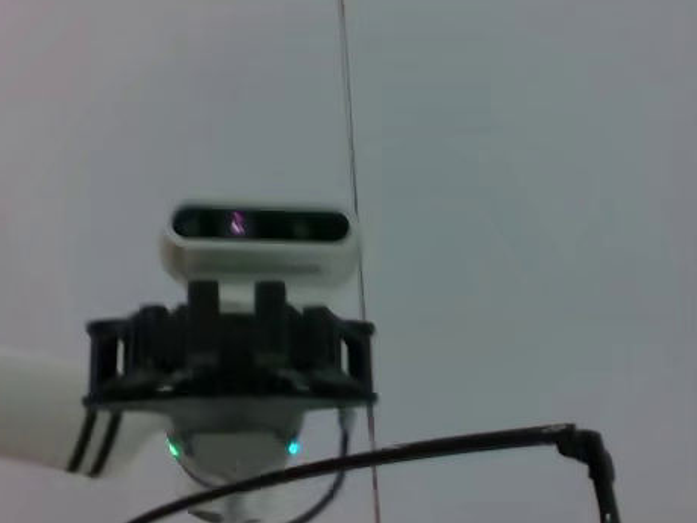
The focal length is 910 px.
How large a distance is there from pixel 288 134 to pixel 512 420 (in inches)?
13.46

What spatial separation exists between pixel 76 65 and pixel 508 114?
39.1 centimetres

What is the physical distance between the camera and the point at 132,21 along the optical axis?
836mm

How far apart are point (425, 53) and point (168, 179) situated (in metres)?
0.260

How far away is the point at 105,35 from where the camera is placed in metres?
0.836

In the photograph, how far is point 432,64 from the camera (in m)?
0.840

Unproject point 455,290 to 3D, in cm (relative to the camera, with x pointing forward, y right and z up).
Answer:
(85.6, 10.0, -2.7)

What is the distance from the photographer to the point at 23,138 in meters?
0.842

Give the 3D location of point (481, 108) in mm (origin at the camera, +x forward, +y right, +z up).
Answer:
(843, 122, 141)

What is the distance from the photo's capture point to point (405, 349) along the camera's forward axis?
85.9 cm

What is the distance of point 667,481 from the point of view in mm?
876

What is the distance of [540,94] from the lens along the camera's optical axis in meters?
0.843

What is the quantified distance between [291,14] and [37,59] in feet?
0.751

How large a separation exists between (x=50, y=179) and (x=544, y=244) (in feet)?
1.492

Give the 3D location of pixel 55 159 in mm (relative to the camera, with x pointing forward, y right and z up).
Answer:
(844, -262, 91)

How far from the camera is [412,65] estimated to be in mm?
840

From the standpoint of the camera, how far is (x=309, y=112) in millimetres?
842

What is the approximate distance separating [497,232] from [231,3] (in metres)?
0.319
